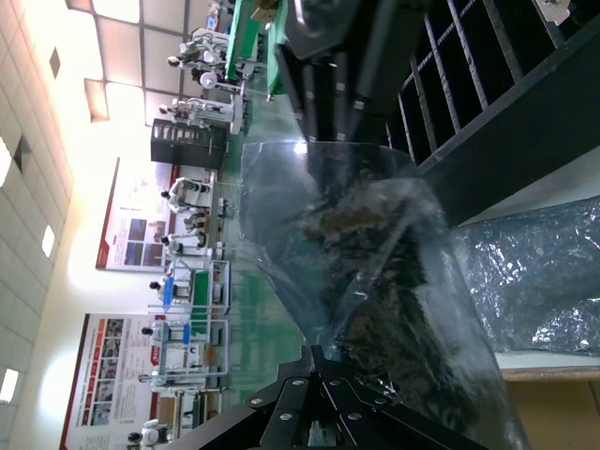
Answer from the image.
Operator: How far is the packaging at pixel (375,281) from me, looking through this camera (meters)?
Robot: It's 0.18 metres away.
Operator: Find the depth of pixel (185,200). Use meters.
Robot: Its depth is about 5.94 metres.
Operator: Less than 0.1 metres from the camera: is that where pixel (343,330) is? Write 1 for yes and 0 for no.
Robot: 0
